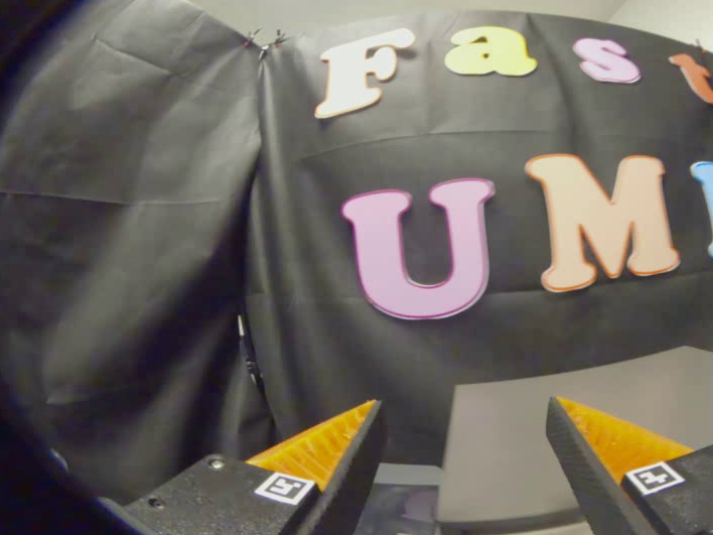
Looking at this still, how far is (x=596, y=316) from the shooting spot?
1.313ft

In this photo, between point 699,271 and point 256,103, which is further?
point 256,103

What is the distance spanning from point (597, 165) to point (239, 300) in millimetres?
709

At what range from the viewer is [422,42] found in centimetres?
55.3

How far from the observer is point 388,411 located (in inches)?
19.64

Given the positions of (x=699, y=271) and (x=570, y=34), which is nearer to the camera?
(x=699, y=271)

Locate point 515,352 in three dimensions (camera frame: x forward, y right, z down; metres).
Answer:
(0.441, 0.232, 0.150)

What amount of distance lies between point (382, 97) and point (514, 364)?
0.593 metres

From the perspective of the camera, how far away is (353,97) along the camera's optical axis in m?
0.577

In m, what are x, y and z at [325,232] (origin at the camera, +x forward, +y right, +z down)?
(0.567, -0.055, -0.068)

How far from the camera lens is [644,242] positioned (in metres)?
0.370

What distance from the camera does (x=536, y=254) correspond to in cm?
43.6

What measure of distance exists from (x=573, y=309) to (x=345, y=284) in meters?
0.367

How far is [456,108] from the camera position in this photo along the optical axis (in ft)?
1.669

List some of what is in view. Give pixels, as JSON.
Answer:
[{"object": "black cloth wall", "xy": [117, 225]}, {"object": "washing machine", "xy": [622, 407]}, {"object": "glossy dark panel", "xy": [399, 527]}]

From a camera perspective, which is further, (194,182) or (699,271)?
(194,182)

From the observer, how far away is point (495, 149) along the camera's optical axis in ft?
1.555

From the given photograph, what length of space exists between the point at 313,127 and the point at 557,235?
49.9cm
